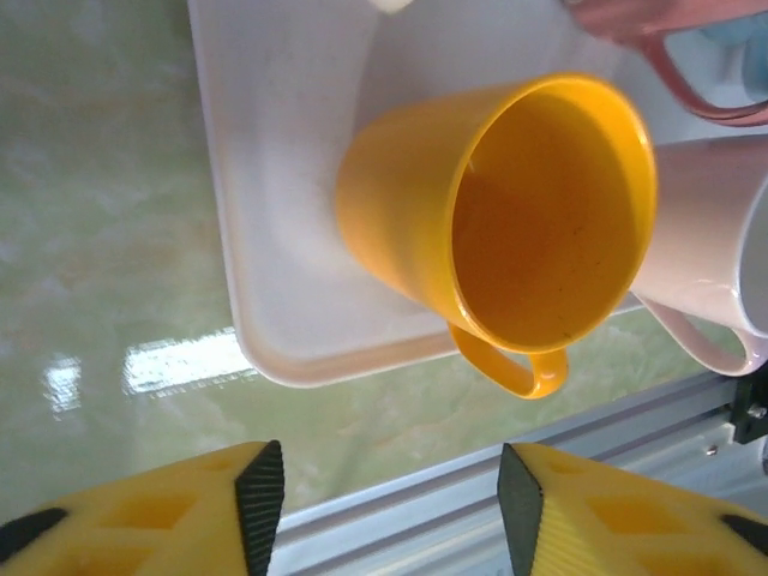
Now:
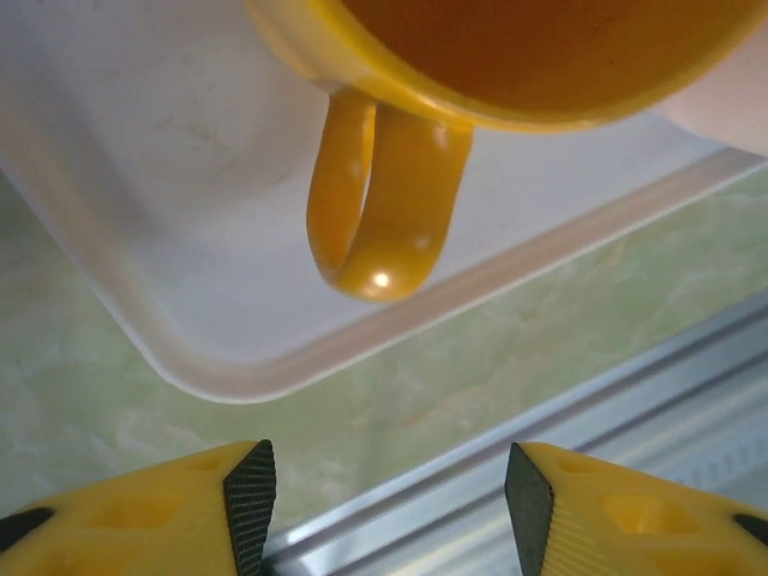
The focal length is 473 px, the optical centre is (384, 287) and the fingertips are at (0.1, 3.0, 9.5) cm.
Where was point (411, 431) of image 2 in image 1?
[377, 451]
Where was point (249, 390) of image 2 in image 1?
[285, 379]
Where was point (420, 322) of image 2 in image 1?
[417, 357]
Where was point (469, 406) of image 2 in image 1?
[424, 440]
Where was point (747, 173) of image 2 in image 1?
[621, 312]
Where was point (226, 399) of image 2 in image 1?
[271, 380]
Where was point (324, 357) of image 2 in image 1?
[344, 367]
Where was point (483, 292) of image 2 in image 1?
[457, 347]
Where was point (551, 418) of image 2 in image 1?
[479, 464]
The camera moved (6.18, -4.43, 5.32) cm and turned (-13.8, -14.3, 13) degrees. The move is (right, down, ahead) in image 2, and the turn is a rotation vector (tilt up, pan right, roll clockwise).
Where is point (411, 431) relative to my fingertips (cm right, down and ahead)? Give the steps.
Match in image 1: (377, 451)
Lens distortion: small
Without the rotation = (377, 451) rotated by (13.8, 14.3, -13) degrees = (518, 319)
Parallax in y = 319 − 431 = -112 px
Pixels from centre = 319 − 287 = 32 px
Depth = (focal length × move down − pixels from centre × move ahead) / parallax = (473 × (-4.43) − 32 × 5.32) / (-112) = (-2095.39 − 170.24) / (-112) = -2265.63 / (-112) = 20.2 cm
Right of the camera = (x − centre x) × depth / focal length = (411 − 384) × 20.2 / 473 = 1.2 cm
Down from the camera = (y − centre y) × depth / focal length = (431 − 287) × 20.2 / 473 = 6.1 cm
Offset = (right, down, depth) − fingertips = (1.2, 6.1, 20.2) − (0.1, 3.0, 9.5) = (1.1, 3.1, 10.7) cm
Between the fingers? no
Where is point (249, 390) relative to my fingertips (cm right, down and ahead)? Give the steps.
Match in image 1: (285, 379)
Lens distortion: small
Without the rotation = (285, 379) rotated by (13.8, 14.3, -13) degrees = (414, 270)
Parallax in x = 414 − 249 = 165 px
Pixels from centre = 414 − 384 = 30 px
Depth = (focal length × move right − pixels from centre × move ahead) / parallax = (473 × 6.18 − 30 × 5.32) / 165 = (2923.14 − 159.6) / 165 = 2763.54 / 165 = 16.7 cm
Right of the camera = (x − centre x) × depth / focal length = (249 − 384) × 16.7 / 473 = -4.8 cm
Down from the camera = (y − centre y) × depth / focal length = (390 − 287) × 16.7 / 473 = 3.6 cm
Offset = (right, down, depth) − fingertips = (-4.8, 3.6, 16.7) − (0.1, 3.0, 9.5) = (-4.9, 0.6, 7.2) cm
Between the fingers? no
